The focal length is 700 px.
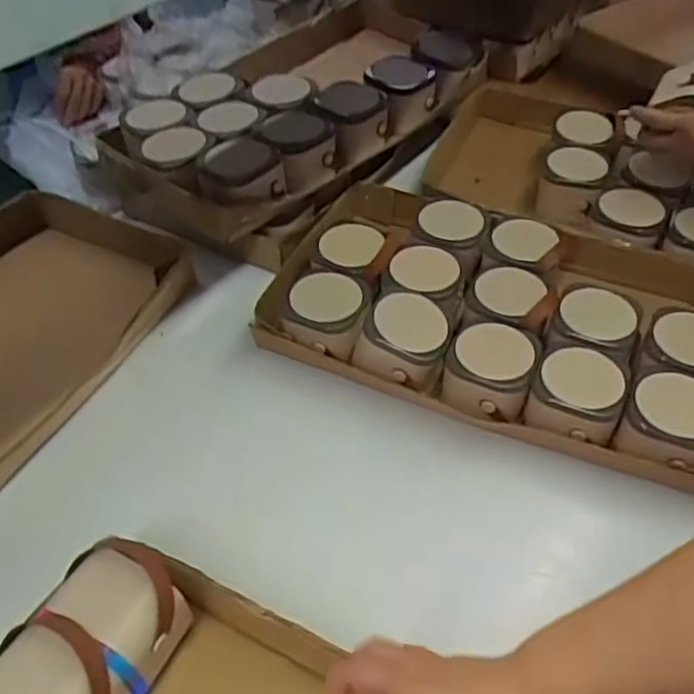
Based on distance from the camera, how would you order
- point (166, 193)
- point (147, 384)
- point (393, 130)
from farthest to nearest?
point (393, 130), point (166, 193), point (147, 384)

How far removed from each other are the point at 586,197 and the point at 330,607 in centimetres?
60.2

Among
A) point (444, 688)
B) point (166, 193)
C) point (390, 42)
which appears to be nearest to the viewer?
point (444, 688)

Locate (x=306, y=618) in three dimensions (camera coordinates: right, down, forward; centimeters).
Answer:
(-3.5, 23.6, 60.9)

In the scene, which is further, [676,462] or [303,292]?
[303,292]

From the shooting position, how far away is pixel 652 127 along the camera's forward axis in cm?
80.3

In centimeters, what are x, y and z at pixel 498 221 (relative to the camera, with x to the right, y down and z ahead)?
(18.5, -15.4, 85.4)

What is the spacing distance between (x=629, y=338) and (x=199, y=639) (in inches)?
19.56

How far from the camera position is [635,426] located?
25.60 inches

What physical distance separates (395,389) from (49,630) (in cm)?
37.5

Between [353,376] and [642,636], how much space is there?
408mm

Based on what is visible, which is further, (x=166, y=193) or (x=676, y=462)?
(x=166, y=193)

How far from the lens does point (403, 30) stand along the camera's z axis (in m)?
1.052

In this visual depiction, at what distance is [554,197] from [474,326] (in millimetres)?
286

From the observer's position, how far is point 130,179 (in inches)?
34.78

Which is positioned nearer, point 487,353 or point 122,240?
point 487,353

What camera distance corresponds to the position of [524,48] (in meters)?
1.094

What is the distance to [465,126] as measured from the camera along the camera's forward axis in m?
1.071

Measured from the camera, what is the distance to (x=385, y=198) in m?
0.912

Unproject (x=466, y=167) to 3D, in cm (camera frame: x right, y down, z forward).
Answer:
(19.4, -29.1, 113.9)

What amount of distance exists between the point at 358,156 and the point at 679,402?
0.493m

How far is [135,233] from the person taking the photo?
2.874 ft

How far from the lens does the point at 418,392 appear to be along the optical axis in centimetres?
70.6
